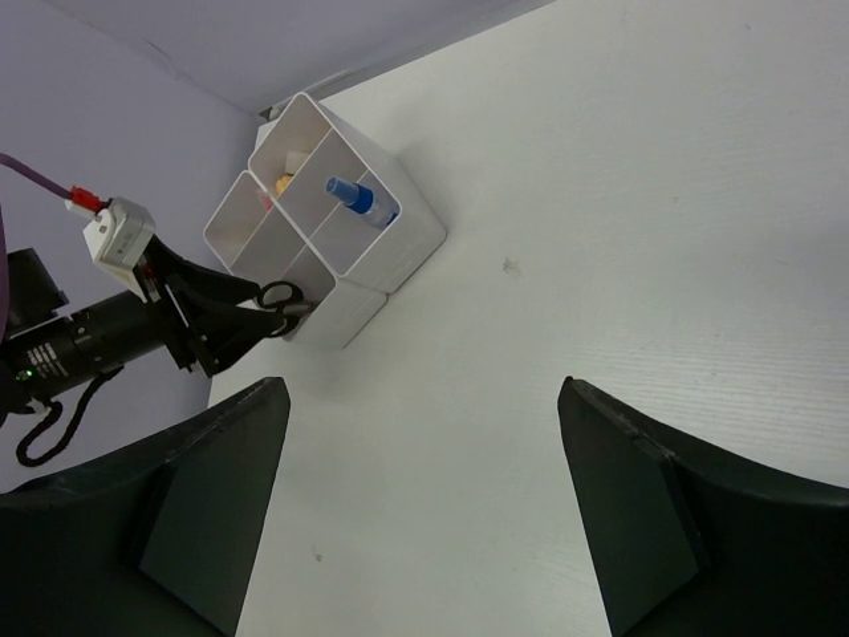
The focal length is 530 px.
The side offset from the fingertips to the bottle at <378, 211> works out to 38 mm left.
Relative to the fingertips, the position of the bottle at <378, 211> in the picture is higher.
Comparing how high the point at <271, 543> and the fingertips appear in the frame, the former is lower.
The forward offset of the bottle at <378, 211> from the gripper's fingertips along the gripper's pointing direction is 287 mm.
